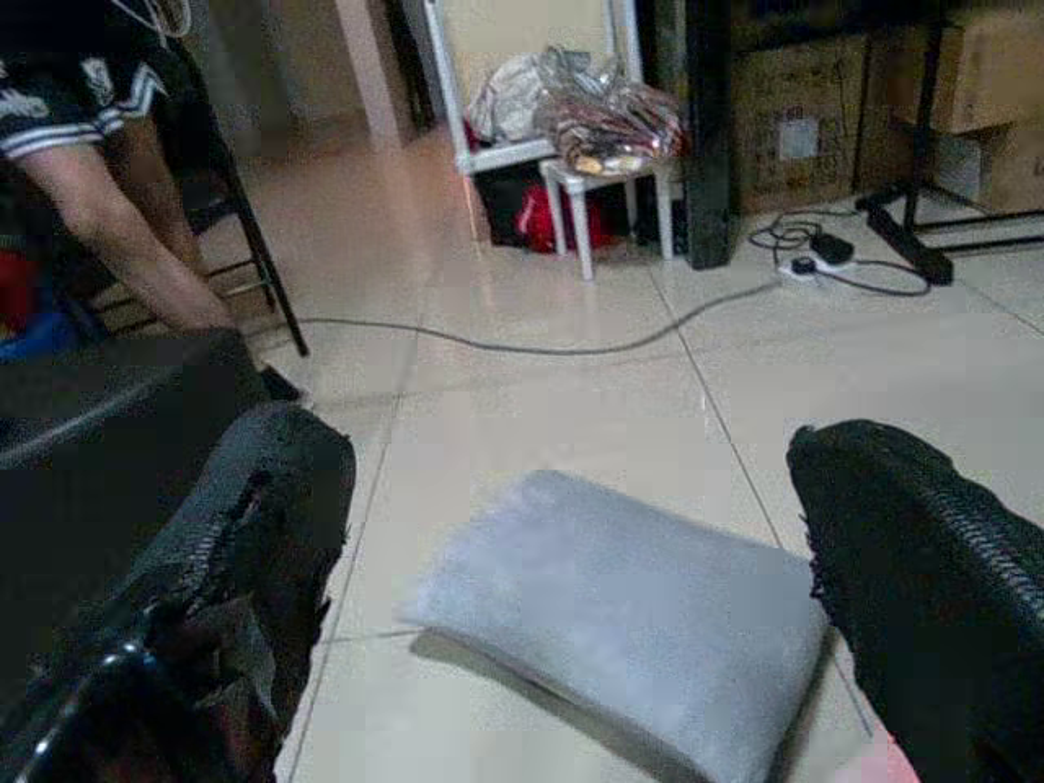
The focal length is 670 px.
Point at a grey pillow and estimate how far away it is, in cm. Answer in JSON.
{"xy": [679, 628], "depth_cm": 63.4}
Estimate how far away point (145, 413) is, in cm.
84.2
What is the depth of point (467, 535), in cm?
78.9
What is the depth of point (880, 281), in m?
1.37
